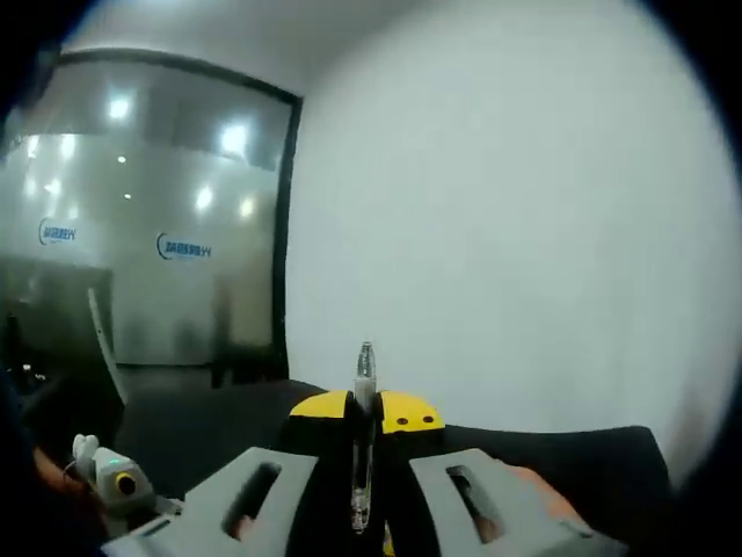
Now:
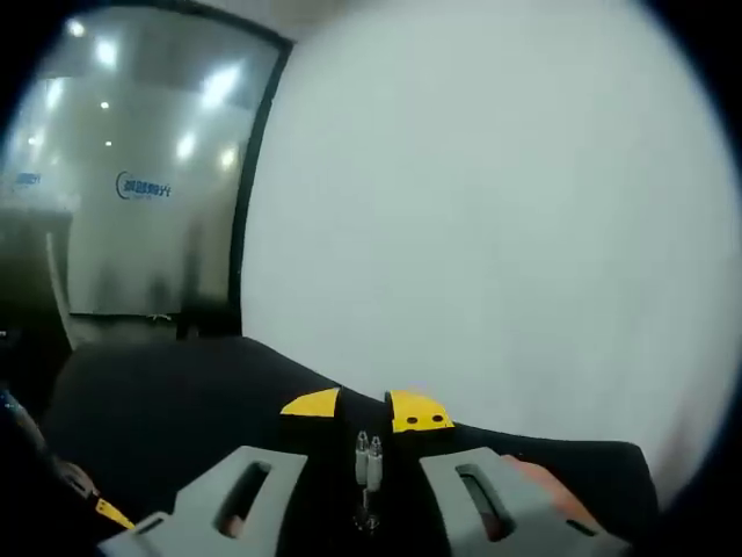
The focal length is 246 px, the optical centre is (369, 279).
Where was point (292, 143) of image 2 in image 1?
[320, 201]
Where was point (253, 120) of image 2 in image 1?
[278, 178]
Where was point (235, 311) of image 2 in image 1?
[282, 357]
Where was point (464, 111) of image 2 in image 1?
[471, 171]
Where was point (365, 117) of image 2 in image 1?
[387, 179]
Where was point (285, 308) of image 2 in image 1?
[331, 350]
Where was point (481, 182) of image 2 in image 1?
[491, 234]
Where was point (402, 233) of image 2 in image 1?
[431, 282]
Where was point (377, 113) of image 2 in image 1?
[396, 174]
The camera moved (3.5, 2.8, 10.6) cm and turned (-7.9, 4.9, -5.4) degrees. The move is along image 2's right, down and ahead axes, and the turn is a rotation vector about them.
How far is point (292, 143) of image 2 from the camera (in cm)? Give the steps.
In image 1: (320, 201)
Lens distortion: too large to triangulate
Estimated depth ≈ 69.8 cm
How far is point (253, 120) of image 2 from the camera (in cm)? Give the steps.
In image 1: (278, 178)
Lens distortion: too large to triangulate
Estimated depth ≈ 85.3 cm
